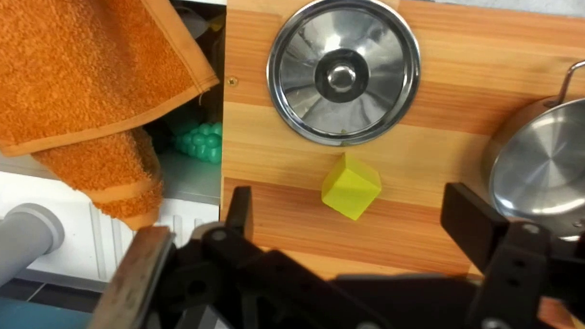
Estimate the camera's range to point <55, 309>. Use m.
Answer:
0.285 meters.
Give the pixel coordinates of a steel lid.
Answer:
<374, 41>
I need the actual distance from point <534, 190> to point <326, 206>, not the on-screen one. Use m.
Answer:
0.145 meters.
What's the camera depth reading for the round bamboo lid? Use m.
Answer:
Not in the image.
